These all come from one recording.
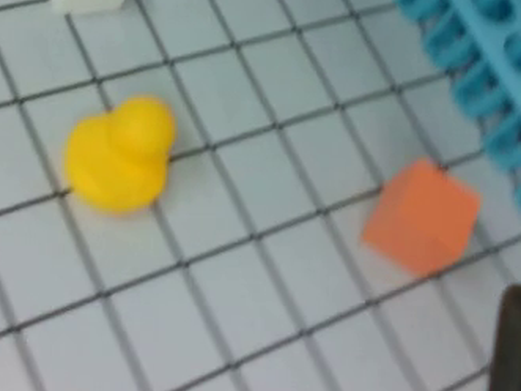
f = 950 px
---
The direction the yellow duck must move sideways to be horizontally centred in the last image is right.
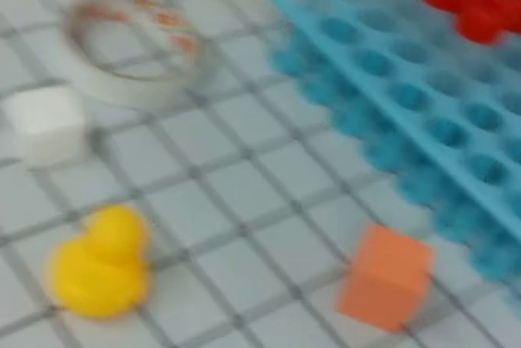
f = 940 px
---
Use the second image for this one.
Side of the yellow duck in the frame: left.
